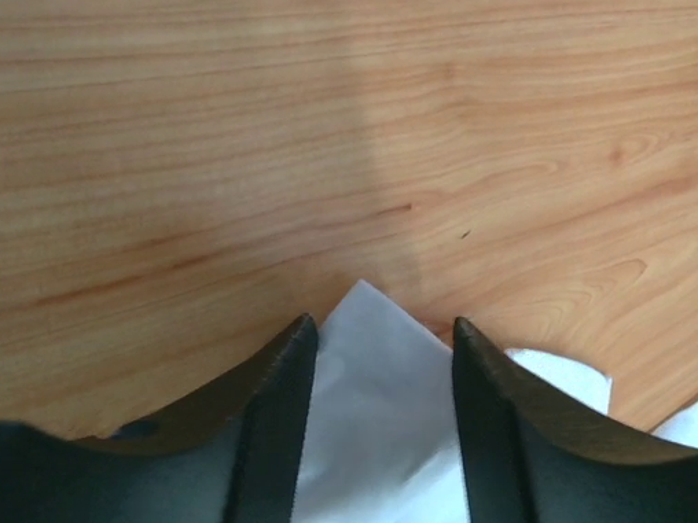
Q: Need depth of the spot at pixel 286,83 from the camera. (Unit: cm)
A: 14.1 centimeters
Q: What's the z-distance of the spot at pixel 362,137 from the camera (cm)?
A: 15.4 centimeters
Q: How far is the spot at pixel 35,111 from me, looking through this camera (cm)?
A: 11.7 centimeters
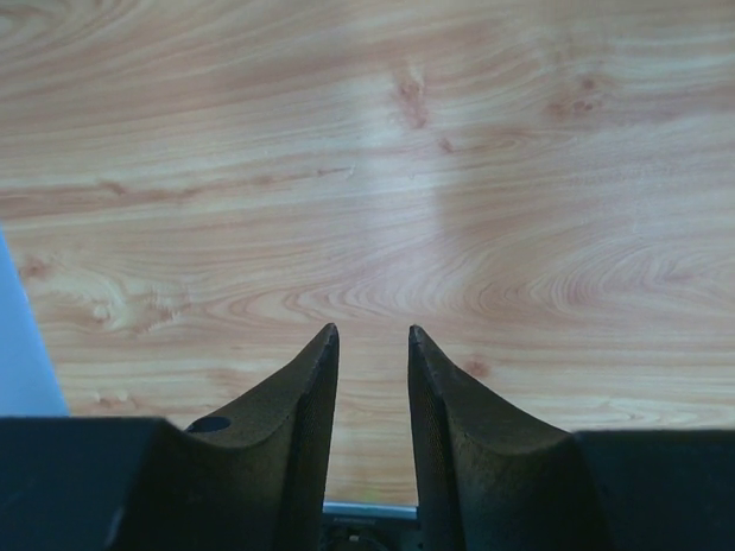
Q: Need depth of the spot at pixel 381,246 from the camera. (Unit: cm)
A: 28.8 centimeters
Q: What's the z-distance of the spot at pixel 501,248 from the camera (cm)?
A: 27.1 centimeters
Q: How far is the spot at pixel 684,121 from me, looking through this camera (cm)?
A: 22.9 centimeters
